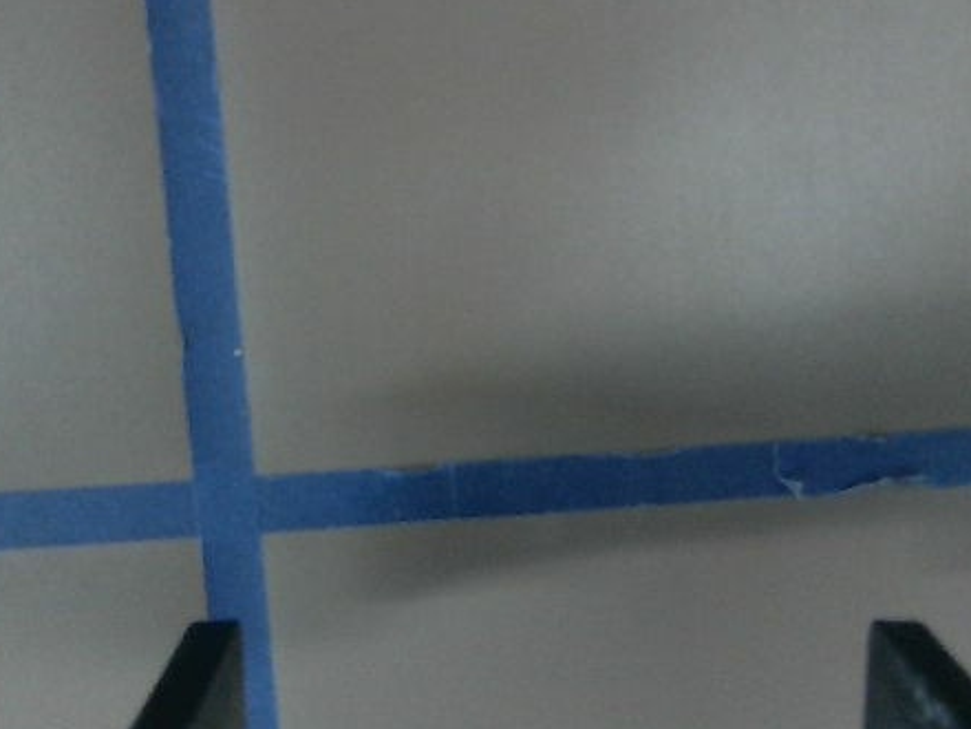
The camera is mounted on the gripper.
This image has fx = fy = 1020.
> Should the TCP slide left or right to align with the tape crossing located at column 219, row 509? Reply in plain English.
The tape crossing located at column 219, row 509? left.
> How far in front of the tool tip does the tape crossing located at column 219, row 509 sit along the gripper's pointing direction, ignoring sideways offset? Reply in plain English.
I'd say 0.5 in.
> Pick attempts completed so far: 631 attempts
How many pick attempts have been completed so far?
631 attempts
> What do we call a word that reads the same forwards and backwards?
A word that reads the same both ways is called a palindrome.
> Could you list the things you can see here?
Strips of blue tape and two dark gripper fingertips
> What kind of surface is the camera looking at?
A plain greyish flat surface
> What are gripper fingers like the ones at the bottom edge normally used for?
They are normally used to grasp and hold objects.
